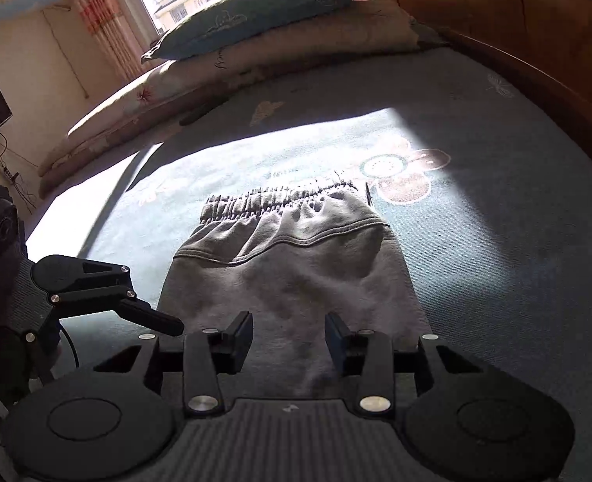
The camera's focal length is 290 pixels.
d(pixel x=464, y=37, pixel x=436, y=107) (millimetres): 351
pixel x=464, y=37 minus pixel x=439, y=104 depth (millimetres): 97
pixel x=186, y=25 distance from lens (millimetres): 676
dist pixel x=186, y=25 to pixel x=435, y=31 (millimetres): 752
